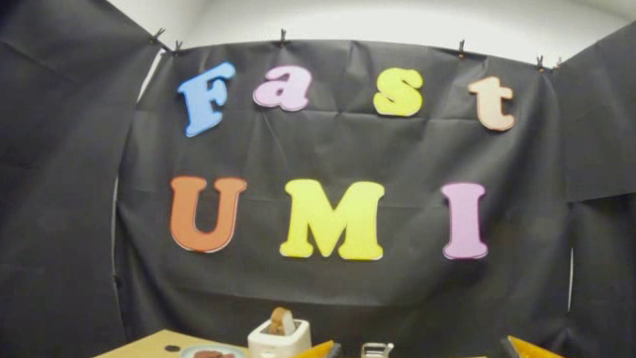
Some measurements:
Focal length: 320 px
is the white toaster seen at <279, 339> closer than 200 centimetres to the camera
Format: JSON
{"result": true}

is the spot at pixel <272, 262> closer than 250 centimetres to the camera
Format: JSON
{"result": true}

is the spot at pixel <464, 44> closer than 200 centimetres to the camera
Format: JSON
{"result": true}

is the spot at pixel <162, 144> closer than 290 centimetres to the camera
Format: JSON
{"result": true}

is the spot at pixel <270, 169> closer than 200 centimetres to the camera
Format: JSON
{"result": true}

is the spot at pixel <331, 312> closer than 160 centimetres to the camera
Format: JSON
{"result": true}

